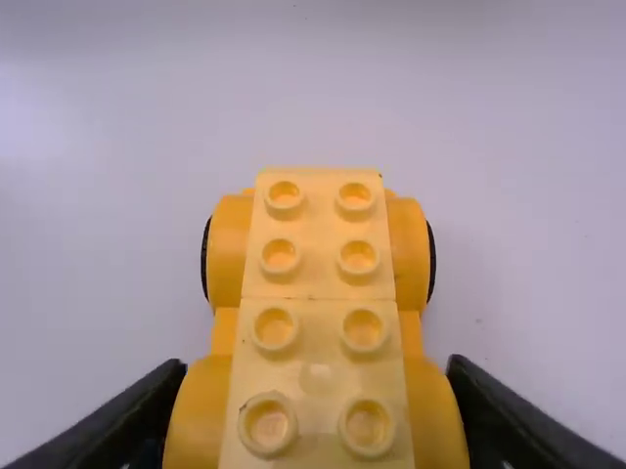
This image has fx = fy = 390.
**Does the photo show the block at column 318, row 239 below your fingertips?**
no

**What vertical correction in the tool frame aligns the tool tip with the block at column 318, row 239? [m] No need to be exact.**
up: 0.04m

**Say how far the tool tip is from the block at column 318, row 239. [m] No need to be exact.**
0.04m

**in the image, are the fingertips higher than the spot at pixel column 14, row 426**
yes

